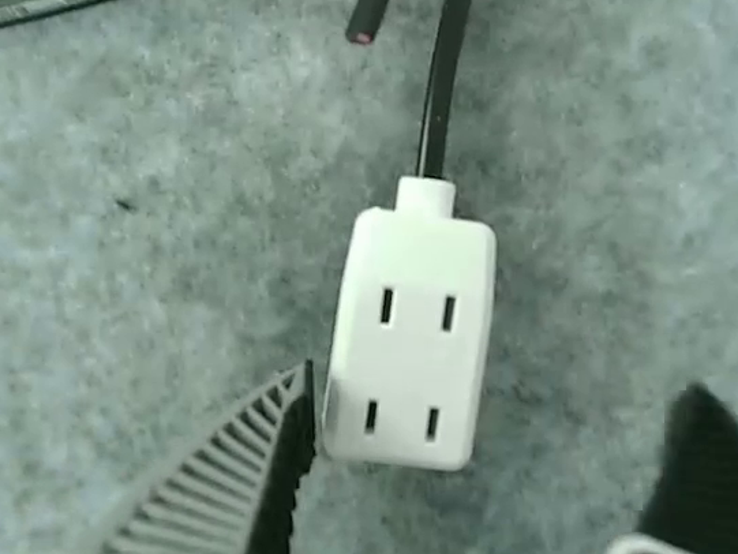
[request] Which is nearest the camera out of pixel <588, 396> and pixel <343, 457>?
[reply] pixel <343, 457>
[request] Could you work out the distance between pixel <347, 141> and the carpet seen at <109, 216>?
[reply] roughly 5.3cm
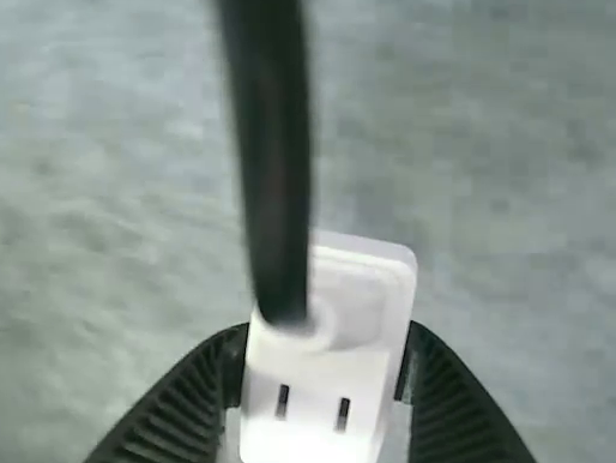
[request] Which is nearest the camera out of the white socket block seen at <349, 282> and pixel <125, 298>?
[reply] the white socket block seen at <349, 282>
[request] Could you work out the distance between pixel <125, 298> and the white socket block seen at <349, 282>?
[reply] roughly 9.3cm
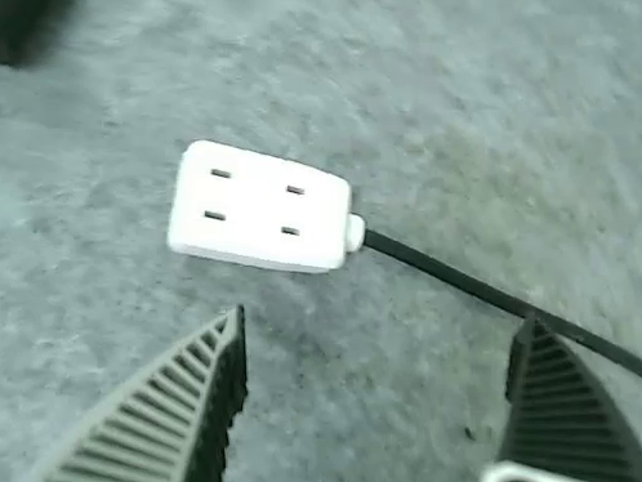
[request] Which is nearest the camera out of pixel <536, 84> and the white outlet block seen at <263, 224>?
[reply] the white outlet block seen at <263, 224>
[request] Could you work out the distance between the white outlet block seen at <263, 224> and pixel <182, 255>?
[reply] roughly 3.1cm
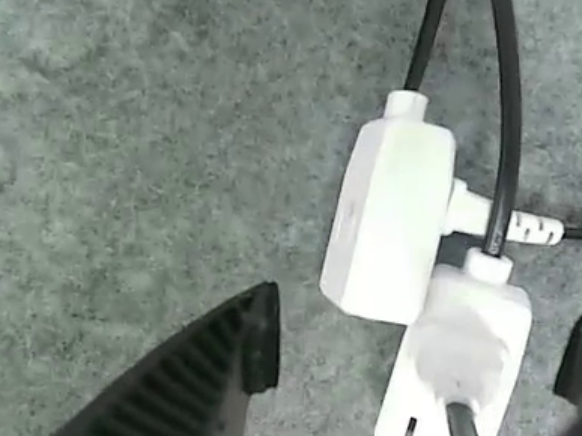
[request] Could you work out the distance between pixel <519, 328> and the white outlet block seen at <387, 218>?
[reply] roughly 4.4cm
